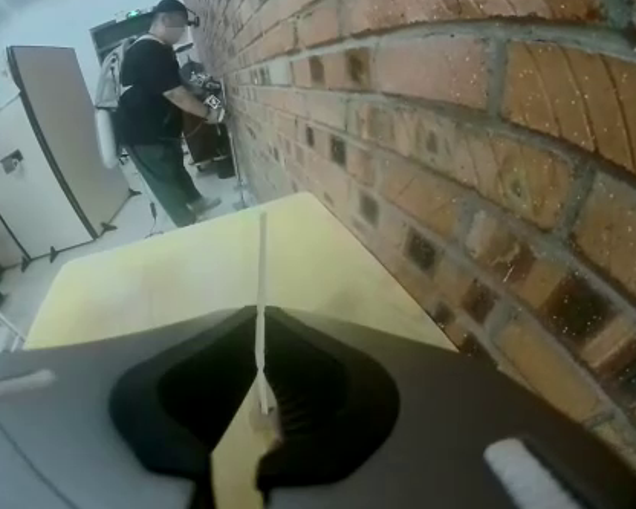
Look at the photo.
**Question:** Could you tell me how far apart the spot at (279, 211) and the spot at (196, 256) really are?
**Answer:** 7.4 inches

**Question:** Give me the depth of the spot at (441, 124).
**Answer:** 6.5 inches

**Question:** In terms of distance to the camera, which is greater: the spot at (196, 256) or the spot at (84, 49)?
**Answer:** The spot at (84, 49)

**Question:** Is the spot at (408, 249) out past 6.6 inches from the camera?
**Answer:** Yes

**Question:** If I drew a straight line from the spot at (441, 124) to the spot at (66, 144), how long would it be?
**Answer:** 97.8 inches

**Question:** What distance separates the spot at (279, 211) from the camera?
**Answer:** 18.2 inches

